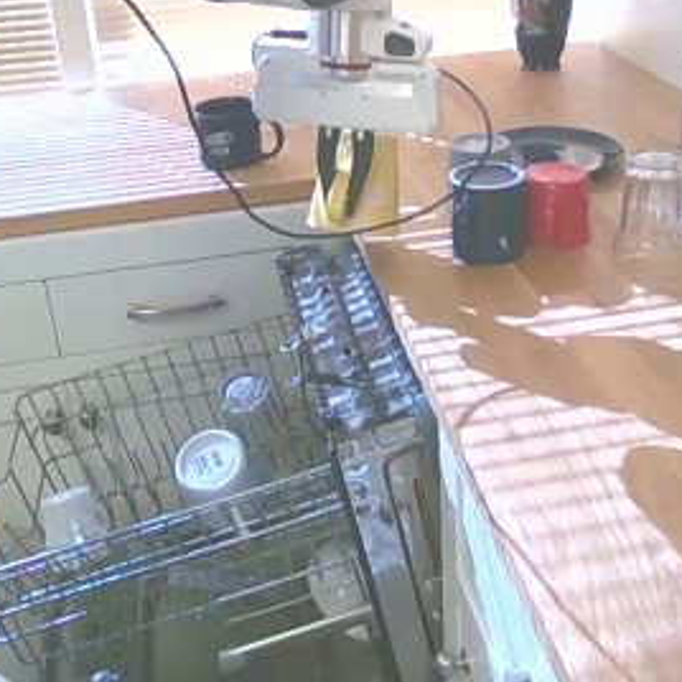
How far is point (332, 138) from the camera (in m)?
1.056
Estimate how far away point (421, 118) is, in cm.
101.9
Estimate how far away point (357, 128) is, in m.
1.046
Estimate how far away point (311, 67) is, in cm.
103.0
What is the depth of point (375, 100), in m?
1.025
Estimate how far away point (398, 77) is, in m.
1.014
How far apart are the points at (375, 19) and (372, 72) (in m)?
0.056
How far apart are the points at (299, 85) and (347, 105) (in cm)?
5.6
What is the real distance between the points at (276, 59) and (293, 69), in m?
0.021
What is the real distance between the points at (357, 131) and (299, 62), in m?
0.094
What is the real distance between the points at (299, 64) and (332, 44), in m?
0.056
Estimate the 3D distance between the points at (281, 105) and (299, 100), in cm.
2.1
